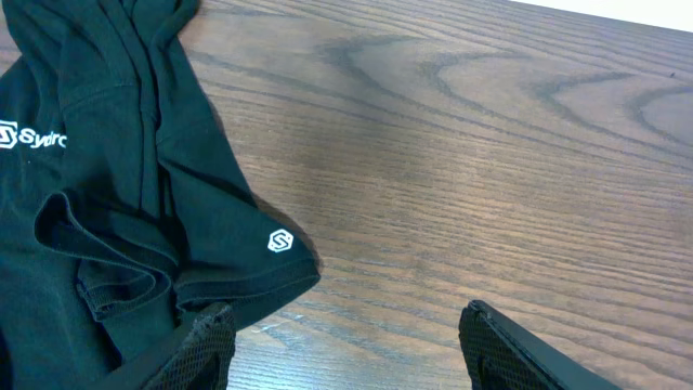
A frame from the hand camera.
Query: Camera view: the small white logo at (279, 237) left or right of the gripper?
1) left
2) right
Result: 1)
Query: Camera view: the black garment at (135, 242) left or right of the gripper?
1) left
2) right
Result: 1)
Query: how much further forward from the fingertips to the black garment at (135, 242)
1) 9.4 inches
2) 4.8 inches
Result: 2)
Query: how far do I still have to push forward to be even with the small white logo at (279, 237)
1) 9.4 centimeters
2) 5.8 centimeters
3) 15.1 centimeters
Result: 3)
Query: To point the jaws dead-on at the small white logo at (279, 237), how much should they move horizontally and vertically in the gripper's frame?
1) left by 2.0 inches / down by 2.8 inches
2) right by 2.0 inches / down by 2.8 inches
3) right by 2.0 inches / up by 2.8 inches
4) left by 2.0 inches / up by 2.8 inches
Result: 1)
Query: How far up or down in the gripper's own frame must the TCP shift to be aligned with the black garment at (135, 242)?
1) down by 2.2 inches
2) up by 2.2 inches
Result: 1)
